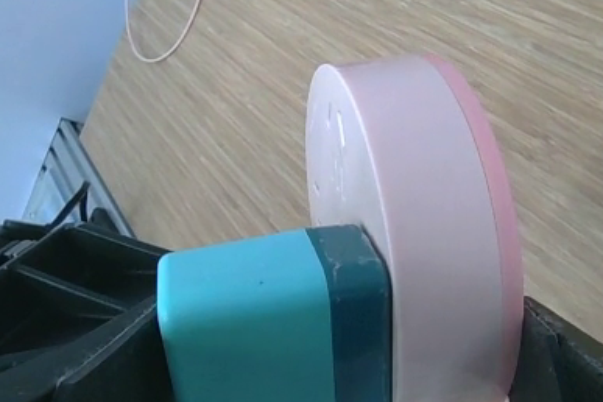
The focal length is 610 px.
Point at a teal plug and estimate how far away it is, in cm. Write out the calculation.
Position in the image: (273, 321)
Endpoints: (167, 358), (390, 316)
Size in the image = sqrt((390 - 167)^2 + (358 - 316)^2) = 227 px
Actual size: about 4.3 cm
Distance = focal length * actual size / size in the image = 610 * 4.3 / 227 = 11.6 cm
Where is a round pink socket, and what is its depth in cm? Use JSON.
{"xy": [405, 164], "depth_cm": 11.8}
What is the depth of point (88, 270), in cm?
19.7
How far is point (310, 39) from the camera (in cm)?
46.9
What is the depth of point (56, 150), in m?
0.805
